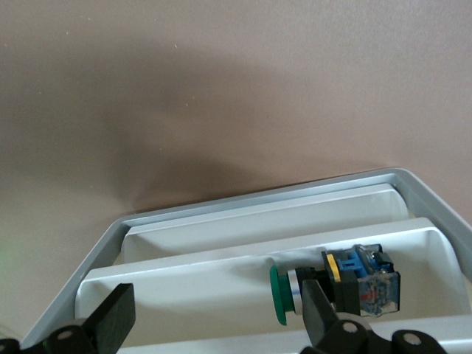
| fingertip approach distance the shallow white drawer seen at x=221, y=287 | 4.2 cm. |
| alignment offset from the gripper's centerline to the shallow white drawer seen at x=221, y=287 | Left 0.2 cm and down 2.0 cm. |
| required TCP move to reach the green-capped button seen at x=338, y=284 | Right 6.9 cm, up 0.1 cm and forward 0.3 cm. |
